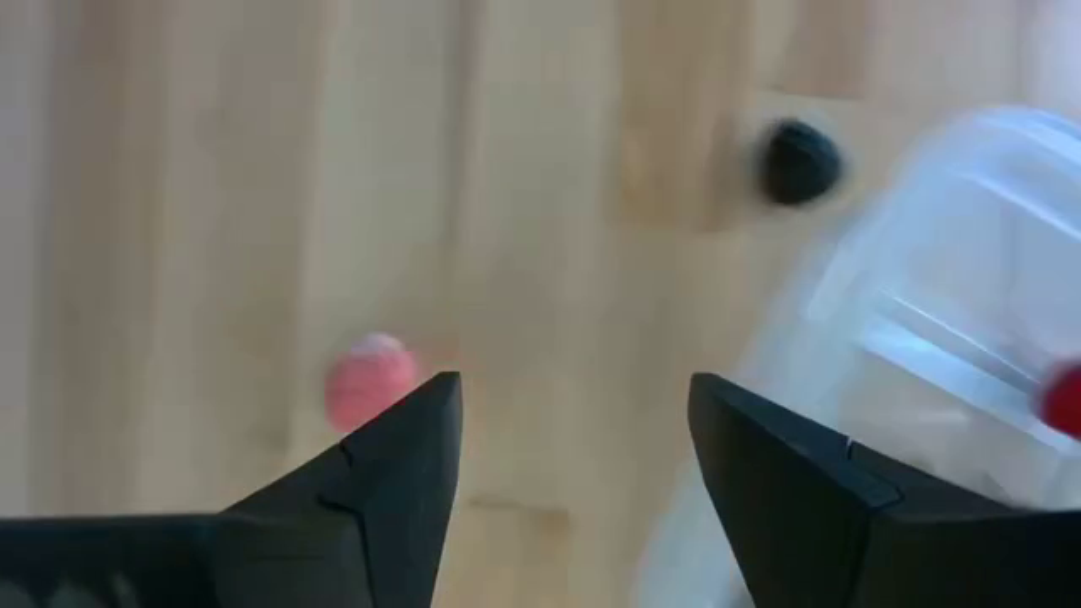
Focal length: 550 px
Prompt: Measured against the dark berry at (x=796, y=161), does the pink-red berry at (x=367, y=380) sit left or right in the frame?
(1) left
(2) right
Response: (1)

Prompt: Please state whether the pink-red berry at (x=367, y=380) is down or up from the dark berry at (x=796, y=161) in the image frame.
(1) up
(2) down
Response: (2)

Prompt: if the fingers only open to 0.05 m, is the dark berry at (x=796, y=161) narrow enough for them?
(1) Yes
(2) No
Response: (1)

